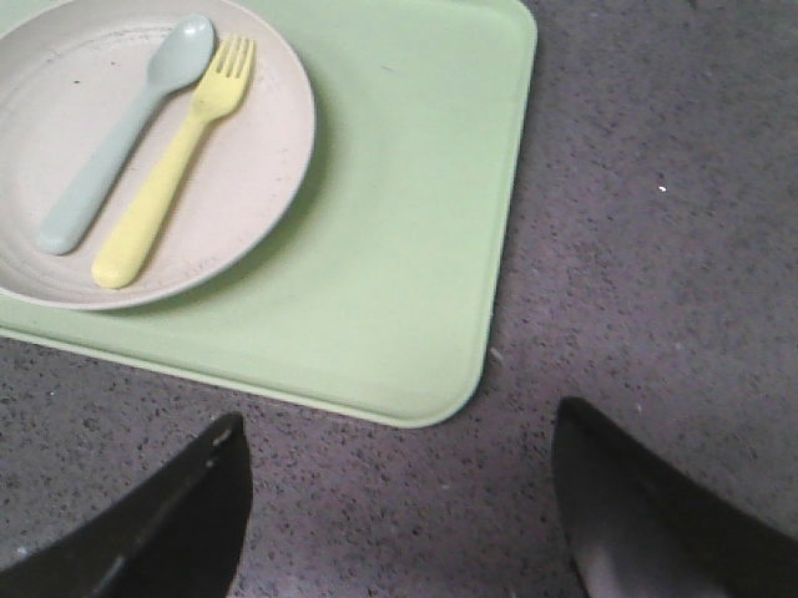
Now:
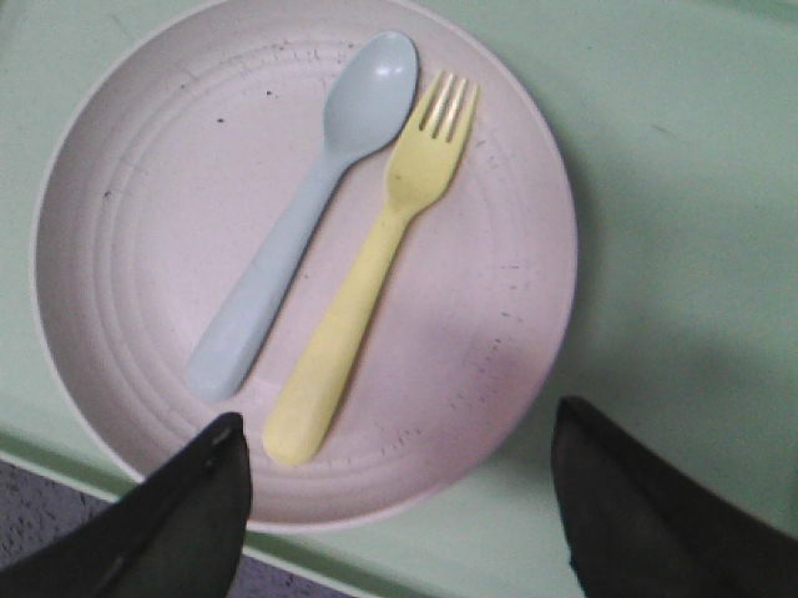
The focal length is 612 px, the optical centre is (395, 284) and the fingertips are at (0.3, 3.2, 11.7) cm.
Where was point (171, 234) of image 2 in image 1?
[33, 155]
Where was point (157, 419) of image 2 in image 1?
[12, 268]
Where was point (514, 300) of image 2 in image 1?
[285, 169]
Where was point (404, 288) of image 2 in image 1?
[206, 172]
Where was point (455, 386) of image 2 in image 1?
[242, 228]
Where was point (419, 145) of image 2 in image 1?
[216, 80]
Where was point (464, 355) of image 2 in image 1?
[249, 208]
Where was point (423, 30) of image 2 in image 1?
[217, 10]
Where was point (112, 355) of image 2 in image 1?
out of view
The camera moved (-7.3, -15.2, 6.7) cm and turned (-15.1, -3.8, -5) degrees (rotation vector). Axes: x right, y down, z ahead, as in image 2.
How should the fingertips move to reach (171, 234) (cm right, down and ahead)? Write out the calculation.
Match in image 1: (33, 155)
Lens distortion: small
Without the rotation = (33, 155) rotated by (15.1, 3.8, 5) degrees = (73, -52)
Shift in y = -52 - 234 = -286 px
Pixels from centre = -52 - 284 = -336 px
Depth = (focal length * move down - pixels from centre * move ahead) / shift = (612 * (-15.2) - (-336) * 6.7) / (-286) = (-9302.4 - (-2251.2)) / (-286) = -7051.2 / (-286) = 24.7 cm
Right of the camera = (x - centre x) * depth / focal length = (171 - 395) * 24.7 / 612 = -9.0 cm
Down from the camera = (y - centre y) * depth / focal length = (234 - 284) * 24.7 / 612 = -2.0 cm
Offset = (right, down, depth) - fingertips = (-9.0, -2.0, 24.7) - (0.3, 3.2, 11.7) = (-9.3, -5.2, 13.0) cm
If I closed now, would that point be between the fingertips? no
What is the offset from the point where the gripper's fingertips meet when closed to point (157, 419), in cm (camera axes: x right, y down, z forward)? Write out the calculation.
Match in image 1: (12, 268)
Lens distortion: small
Without the rotation = (12, 268) rotated by (15.1, 3.8, 5) degrees = (59, 73)
Shift in y = 73 - 419 = -346 px
Pixels from centre = 73 - 284 = -211 px
Depth = (focal length * move down - pixels from centre * move ahead) / shift = (612 * (-15.2) - (-211) * 6.7) / (-346) = (-9302.4 - (-1413.7)) / (-346) = -7888.7 / (-346) = 22.8 cm
Right of the camera = (x - centre x) * depth / focal length = (157 - 395) * 22.8 / 612 = -8.9 cm
Down from the camera = (y - centre y) * depth / focal length = (419 - 284) * 22.8 / 612 = 5.0 cm
Offset = (right, down, depth) - fingertips = (-8.9, 5.0, 22.8) - (0.3, 3.2, 11.7) = (-9.2, 1.8, 11.1) cm
If I closed now, would that point be between the fingertips? no
